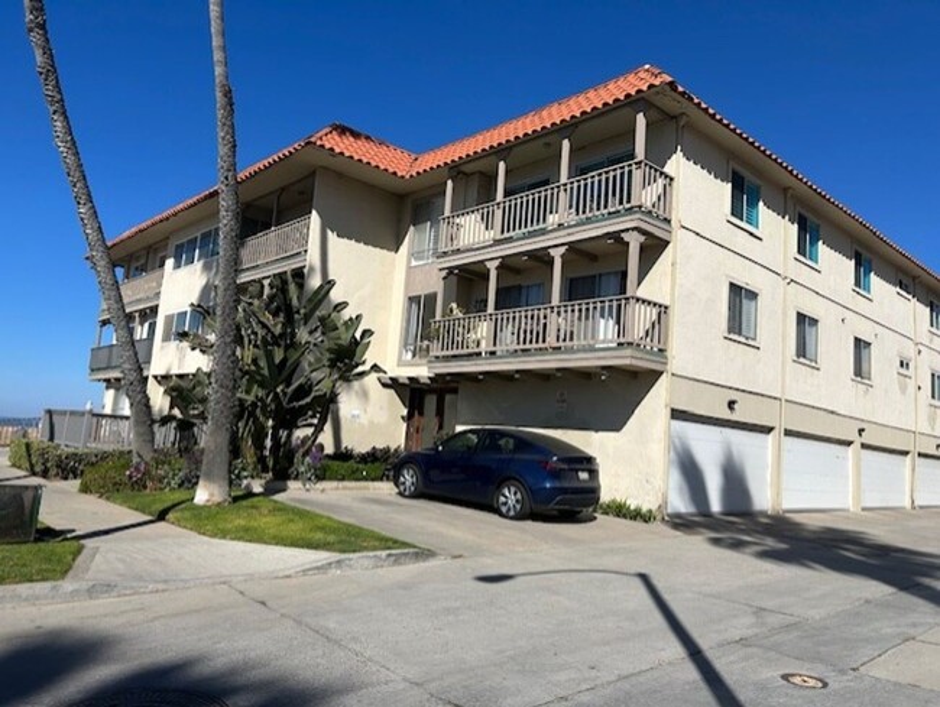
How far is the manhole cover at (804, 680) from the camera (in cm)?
537.9
